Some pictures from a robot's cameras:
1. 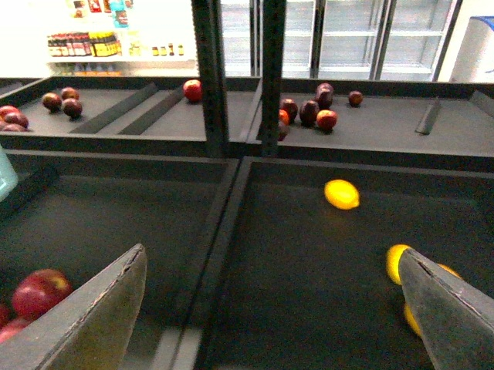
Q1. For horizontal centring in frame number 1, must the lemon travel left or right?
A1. left

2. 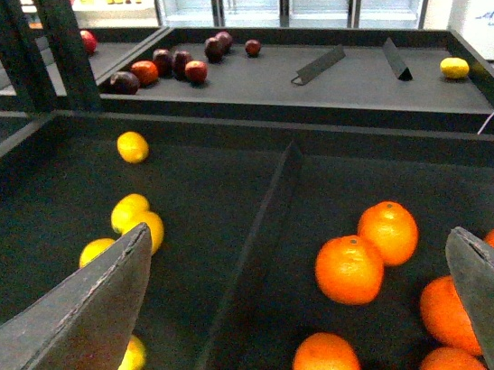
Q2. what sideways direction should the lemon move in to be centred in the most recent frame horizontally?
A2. right

